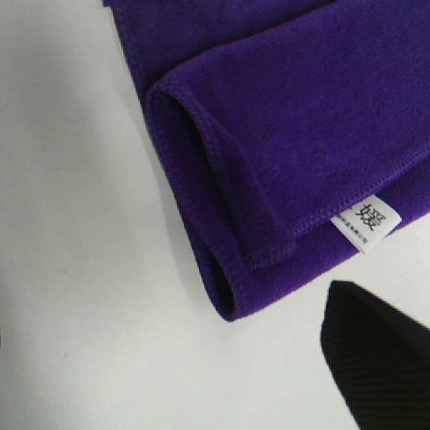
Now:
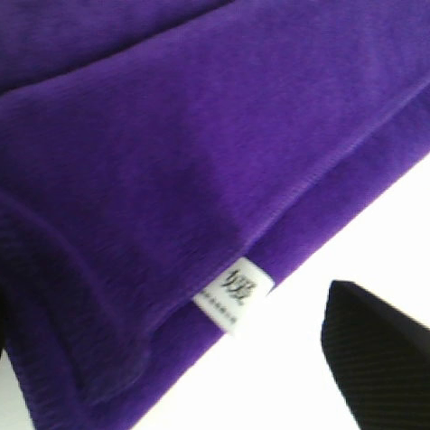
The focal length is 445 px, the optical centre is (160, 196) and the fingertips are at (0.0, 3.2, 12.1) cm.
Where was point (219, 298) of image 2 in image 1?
[354, 223]
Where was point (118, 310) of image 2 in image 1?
[275, 211]
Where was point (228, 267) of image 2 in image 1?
[362, 200]
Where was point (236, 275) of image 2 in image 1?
[369, 208]
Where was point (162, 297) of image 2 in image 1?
[307, 213]
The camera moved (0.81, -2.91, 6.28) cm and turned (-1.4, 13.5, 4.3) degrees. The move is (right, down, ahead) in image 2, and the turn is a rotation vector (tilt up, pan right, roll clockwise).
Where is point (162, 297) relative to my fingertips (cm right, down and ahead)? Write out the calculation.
Same point in image 1: (307, 213)
Lens distortion: small
Without the rotation = (307, 213) rotated by (1.4, -13.5, -4.3) degrees = (198, 195)
Disparity in y = 195 - 297 = -102 px
Pixels from centre = 195 - 196 = -1 px
Depth = (focal length × move down - pixels from centre × move ahead) / disparity = (445 × (-2.91) - (-1) × 6.28) / (-102) = (-1294.95 - (-6.28)) / (-102) = -1288.67 / (-102) = 12.6 cm
Right of the camera = (x - centre x) × depth / focal length = (162 - 160) × 12.6 / 445 = 0.1 cm
Down from the camera = (y - centre y) × depth / focal length = (297 - 196) × 12.6 / 445 = 2.9 cm
From the fingertips = (right, down, depth) - fingertips = (0.1, 2.9, 12.6) - (0.0, 3.2, 12.1) = (0.1, -0.3, 0.5) cm
Is that point where the fingertips would close? maybe
